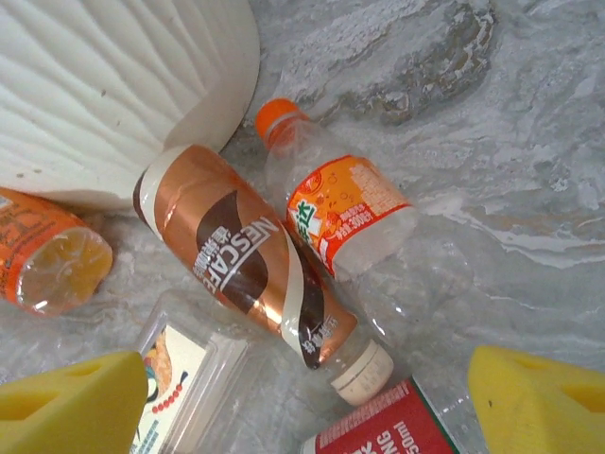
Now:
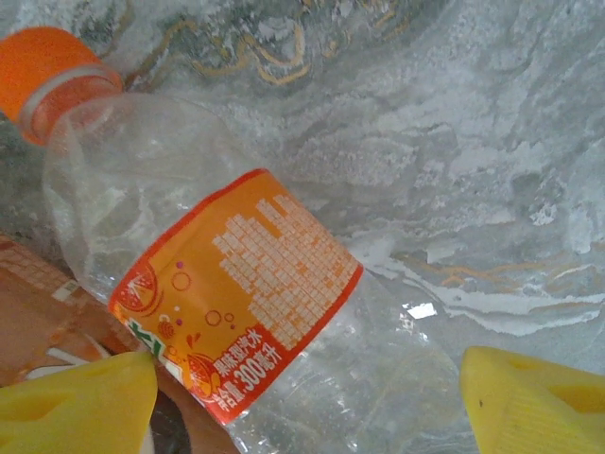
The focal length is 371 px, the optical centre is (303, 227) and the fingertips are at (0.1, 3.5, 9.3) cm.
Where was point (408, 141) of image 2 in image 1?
[467, 145]
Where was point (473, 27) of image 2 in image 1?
[497, 93]
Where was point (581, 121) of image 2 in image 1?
[571, 134]
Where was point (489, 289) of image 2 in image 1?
[531, 233]
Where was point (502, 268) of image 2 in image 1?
[538, 218]
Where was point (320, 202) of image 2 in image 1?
[416, 177]
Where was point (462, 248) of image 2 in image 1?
[508, 205]
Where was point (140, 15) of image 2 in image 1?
[328, 93]
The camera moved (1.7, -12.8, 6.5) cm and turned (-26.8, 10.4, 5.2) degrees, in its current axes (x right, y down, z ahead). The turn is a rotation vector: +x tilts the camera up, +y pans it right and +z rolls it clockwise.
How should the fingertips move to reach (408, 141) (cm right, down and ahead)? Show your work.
Match in image 1: (467, 145)
Lens distortion: small
With the camera's turn undone = (467, 145) rotated by (26.8, -10.4, -5.2) degrees = (404, -78)
Disparity in y = -78 - 141 = -219 px
Pixels from centre = -78 - 227 = -305 px
Depth = (focal length * move down - pixels from centre * move ahead) / disparity = (371 * (-12.8) - (-305) * 6.5) / (-219) = (-4748.8 - (-1982.5)) / (-219) = -2766.3 / (-219) = 12.6 cm
Right of the camera = (x - centre x) * depth / focal length = (408 - 303) * 12.6 / 371 = 3.6 cm
Down from the camera = (y - centre y) * depth / focal length = (141 - 227) * 12.6 / 371 = -2.9 cm
From the fingertips = (right, down, depth) - fingertips = (3.6, -2.9, 12.6) - (0.1, 3.5, 9.3) = (3.5, -6.4, 3.3) cm
Between the fingers? no
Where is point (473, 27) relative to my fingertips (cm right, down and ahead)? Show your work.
Match in image 1: (497, 93)
Lens distortion: small
With the camera's turn undone = (497, 93) rotated by (26.8, -10.4, -5.2) degrees = (444, -161)
Disparity in y = -161 - 27 = -188 px
Pixels from centre = -161 - 227 = -388 px
Depth = (focal length * move down - pixels from centre * move ahead) / disparity = (371 * (-12.8) - (-388) * 6.5) / (-188) = (-4748.8 - (-2522)) / (-188) = -2226.8 / (-188) = 11.8 cm
Right of the camera = (x - centre x) * depth / focal length = (473 - 303) * 11.8 / 371 = 5.4 cm
Down from the camera = (y - centre y) * depth / focal length = (27 - 227) * 11.8 / 371 = -6.4 cm
From the fingertips = (right, down, depth) - fingertips = (5.4, -6.4, 11.8) - (0.1, 3.5, 9.3) = (5.3, -9.9, 2.5) cm
Between the fingers? no
